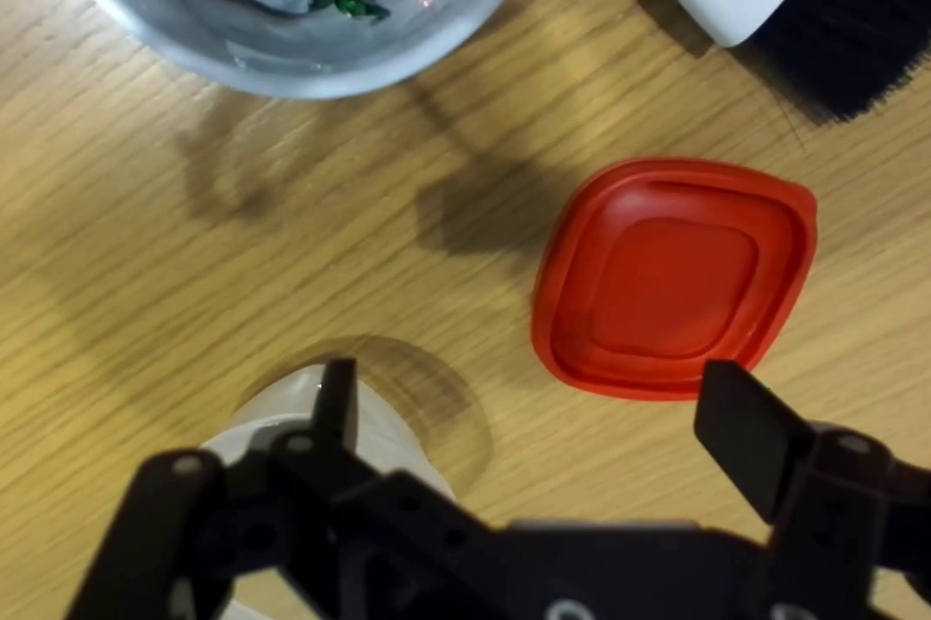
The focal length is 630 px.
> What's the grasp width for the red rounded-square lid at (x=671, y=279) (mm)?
115 mm
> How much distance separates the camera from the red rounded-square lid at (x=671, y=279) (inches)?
11.0 in
